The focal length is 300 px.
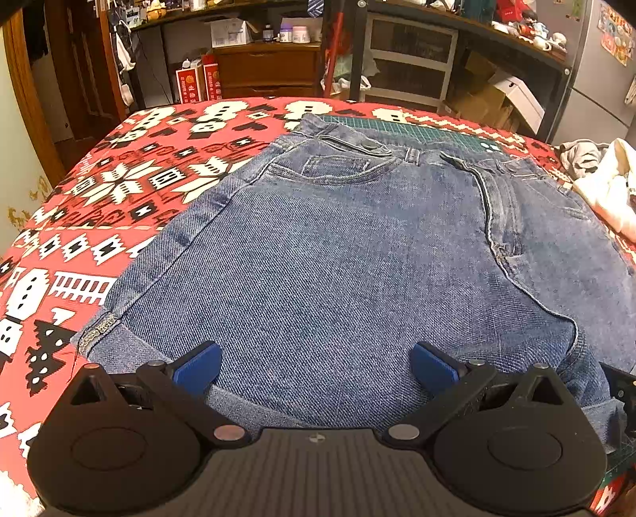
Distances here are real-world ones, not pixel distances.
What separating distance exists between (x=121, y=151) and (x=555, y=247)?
51.7cm

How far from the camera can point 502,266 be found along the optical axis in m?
0.184

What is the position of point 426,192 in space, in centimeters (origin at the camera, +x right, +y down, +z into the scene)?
(8.9, -6.9, 22.5)

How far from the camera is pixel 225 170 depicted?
0.272 m

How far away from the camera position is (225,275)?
18.0cm

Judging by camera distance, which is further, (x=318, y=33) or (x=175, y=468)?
(x=318, y=33)

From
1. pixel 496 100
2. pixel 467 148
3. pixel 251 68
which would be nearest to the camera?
pixel 467 148

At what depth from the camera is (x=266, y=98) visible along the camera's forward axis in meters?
0.418

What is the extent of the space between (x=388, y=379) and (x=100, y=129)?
2.242m

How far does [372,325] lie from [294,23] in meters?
1.420

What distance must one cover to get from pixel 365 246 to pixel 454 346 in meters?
0.088

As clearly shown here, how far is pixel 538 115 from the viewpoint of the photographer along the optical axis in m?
0.936

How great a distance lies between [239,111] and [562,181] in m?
0.511

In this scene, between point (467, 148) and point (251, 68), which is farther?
point (251, 68)

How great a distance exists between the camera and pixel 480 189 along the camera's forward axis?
0.222 metres

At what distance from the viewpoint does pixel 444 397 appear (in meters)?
0.073

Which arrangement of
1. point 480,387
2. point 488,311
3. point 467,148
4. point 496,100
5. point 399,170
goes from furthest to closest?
point 496,100 > point 467,148 > point 399,170 > point 488,311 > point 480,387

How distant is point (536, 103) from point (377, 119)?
1.198m

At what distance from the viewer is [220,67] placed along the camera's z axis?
110.9 centimetres

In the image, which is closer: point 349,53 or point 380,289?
point 380,289

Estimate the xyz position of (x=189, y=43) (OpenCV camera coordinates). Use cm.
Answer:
(-78.2, -142.6, 125.8)

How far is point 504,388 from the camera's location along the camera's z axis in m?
0.074

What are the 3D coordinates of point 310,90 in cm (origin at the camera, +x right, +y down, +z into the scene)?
(-3.4, -85.5, 116.3)
